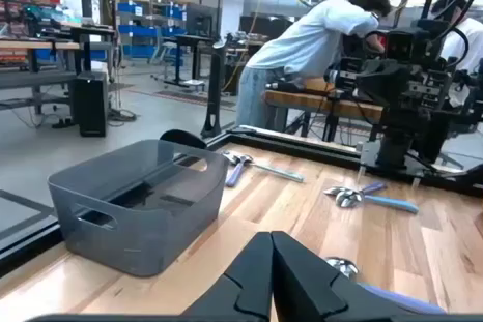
Q: Which image half, right or left, should the arm drop a lid in so it shares a side with the light blue handle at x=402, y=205?
A: right
Q: If you pull the light blue handle toward the centre of the photo, on which side of it are you, right or left?
A: left
